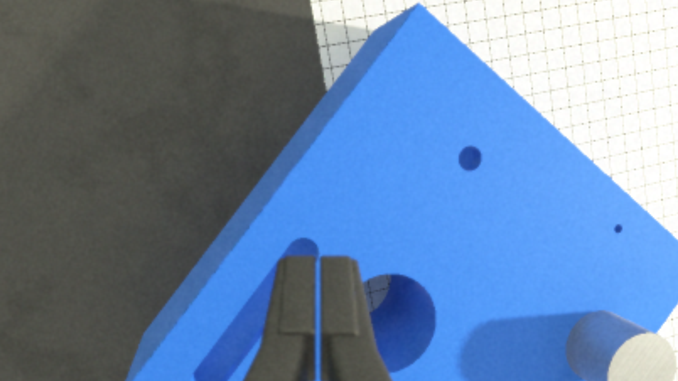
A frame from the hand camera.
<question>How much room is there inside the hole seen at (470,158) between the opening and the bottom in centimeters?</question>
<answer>about 0.6 centimeters</answer>
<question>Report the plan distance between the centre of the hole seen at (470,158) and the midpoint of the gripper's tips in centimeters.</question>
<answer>about 8.0 centimeters</answer>
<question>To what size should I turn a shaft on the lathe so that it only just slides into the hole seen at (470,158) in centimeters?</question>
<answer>about 1.0 centimeters</answer>
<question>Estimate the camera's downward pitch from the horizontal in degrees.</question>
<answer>about 73 degrees</answer>
